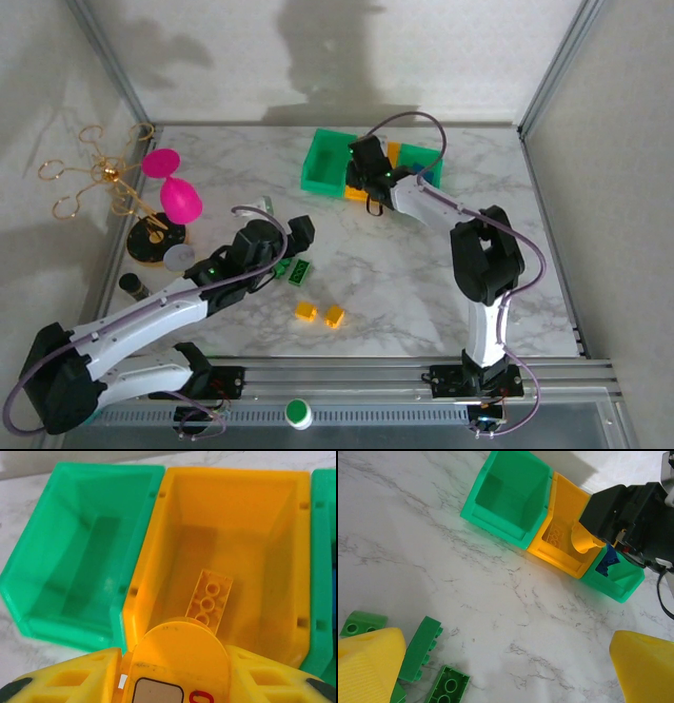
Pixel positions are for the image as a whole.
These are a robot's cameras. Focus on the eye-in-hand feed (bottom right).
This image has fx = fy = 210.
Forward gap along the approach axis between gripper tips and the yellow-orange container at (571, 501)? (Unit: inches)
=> ~15.2 inches
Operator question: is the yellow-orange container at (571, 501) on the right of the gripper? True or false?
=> true
